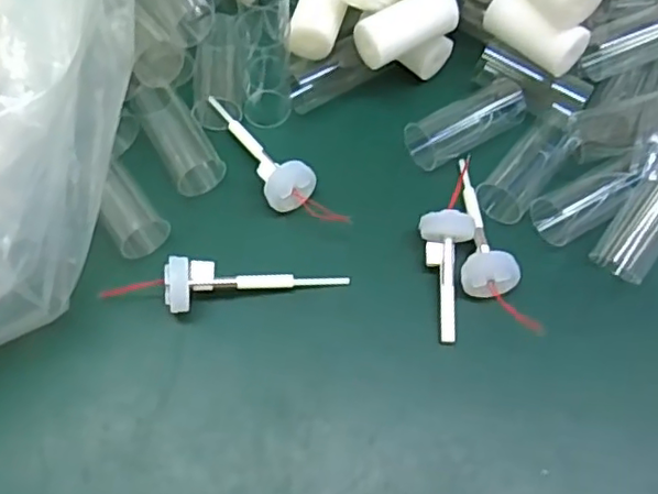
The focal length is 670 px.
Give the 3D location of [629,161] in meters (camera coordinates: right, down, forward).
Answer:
(0.122, -0.035, 0.278)

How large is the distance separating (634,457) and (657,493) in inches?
0.51

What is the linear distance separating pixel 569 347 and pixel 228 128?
164 millimetres

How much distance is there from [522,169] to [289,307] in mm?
112

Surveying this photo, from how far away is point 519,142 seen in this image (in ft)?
0.932

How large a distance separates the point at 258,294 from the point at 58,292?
7.3cm

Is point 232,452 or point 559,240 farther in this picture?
point 559,240

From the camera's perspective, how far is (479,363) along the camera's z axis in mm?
246

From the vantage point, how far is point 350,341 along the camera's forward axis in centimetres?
25.2

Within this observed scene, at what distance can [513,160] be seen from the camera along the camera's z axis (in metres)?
0.282

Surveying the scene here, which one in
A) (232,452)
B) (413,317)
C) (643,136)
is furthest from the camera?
(643,136)

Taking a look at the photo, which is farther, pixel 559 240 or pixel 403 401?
pixel 559 240

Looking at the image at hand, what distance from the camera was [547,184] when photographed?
0.278 m

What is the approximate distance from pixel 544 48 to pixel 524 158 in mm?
44

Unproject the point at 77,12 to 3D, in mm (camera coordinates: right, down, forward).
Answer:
(-81, -75, 215)

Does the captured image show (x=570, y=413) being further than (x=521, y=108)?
No

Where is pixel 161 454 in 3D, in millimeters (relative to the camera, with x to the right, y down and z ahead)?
(-58, 72, 228)

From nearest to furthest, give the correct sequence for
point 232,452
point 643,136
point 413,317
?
point 232,452, point 413,317, point 643,136

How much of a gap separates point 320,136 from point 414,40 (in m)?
0.056

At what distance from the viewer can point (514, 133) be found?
285mm

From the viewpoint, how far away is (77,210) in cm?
23.3

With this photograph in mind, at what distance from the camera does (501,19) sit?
11.23 inches

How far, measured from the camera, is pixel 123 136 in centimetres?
28.0
